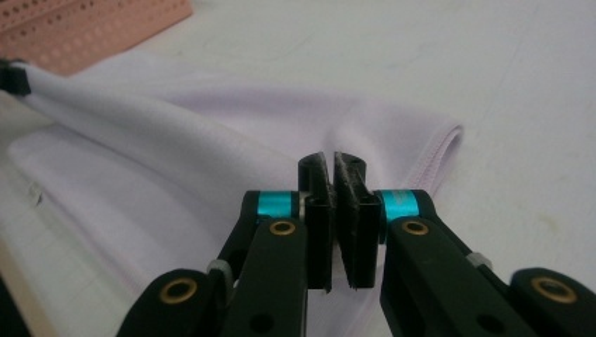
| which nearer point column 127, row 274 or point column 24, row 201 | point column 127, row 274 |
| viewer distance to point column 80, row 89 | 24.4 cm |
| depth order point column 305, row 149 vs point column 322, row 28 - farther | point column 322, row 28 |
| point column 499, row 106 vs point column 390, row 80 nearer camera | point column 499, row 106 |
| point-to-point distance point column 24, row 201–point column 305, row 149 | 24.6 cm |
